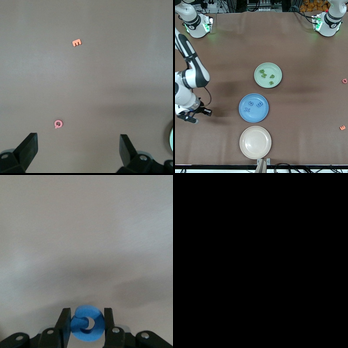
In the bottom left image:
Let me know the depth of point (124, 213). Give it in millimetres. Its depth is about 206 millimetres.
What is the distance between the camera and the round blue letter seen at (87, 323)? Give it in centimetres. Depth: 15.0 centimetres.
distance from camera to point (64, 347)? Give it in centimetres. It's roughly 13.0 centimetres from the lens.
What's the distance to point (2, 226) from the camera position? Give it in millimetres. Approximately 243 millimetres.
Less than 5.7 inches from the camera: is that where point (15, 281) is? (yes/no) No
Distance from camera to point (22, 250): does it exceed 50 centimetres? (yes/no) No
